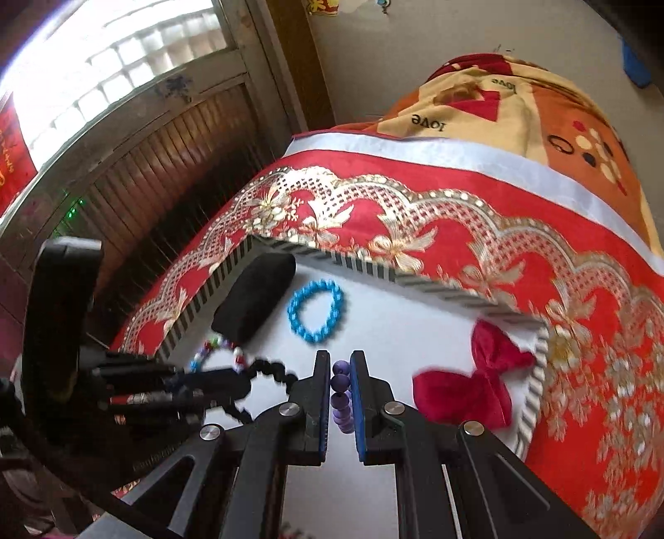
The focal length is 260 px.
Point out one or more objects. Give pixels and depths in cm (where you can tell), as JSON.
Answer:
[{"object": "purple bead bracelet", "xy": [341, 398]}, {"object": "patterned blanket", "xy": [498, 104], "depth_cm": 25.2}]

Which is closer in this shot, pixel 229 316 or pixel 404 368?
pixel 404 368

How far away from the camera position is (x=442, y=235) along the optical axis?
0.842 ft

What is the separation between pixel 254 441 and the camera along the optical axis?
6.2 cm

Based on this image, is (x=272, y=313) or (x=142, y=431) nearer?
(x=142, y=431)

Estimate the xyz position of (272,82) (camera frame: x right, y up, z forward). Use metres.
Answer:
(-0.155, 0.532, 0.464)

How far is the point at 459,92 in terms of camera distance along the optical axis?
0.297 m

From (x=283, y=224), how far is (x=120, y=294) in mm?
377

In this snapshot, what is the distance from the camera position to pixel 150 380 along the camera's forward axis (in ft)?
0.438

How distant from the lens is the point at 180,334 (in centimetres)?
24.1

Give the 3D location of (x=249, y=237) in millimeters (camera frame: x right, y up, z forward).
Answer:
(-101, 68, 289)

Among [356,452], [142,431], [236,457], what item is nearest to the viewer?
[236,457]

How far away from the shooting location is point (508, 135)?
23.4 centimetres

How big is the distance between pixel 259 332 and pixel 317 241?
132 mm

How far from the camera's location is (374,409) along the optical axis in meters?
0.080

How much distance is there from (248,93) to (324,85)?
241mm

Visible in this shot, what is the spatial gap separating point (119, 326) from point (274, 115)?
0.620 meters

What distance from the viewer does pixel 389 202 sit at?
0.287 m
